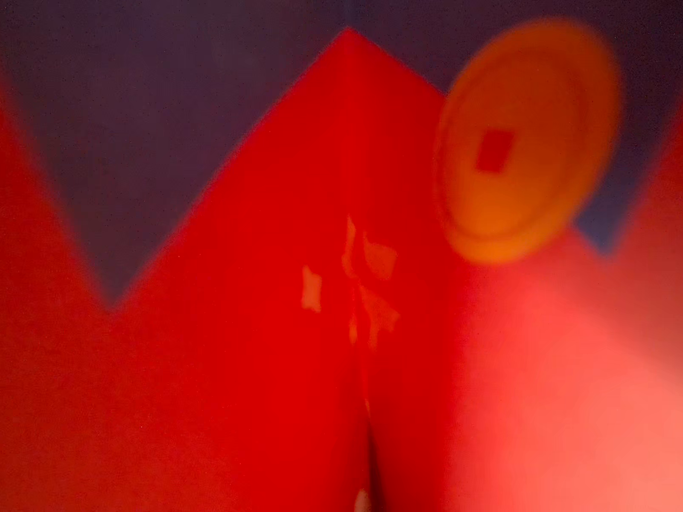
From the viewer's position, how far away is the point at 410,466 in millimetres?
67

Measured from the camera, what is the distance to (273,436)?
0.058m

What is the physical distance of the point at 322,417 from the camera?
0.067 m

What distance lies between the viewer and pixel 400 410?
0.062 m

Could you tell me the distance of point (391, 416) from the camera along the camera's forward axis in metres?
0.065

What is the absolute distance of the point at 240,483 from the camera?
53mm
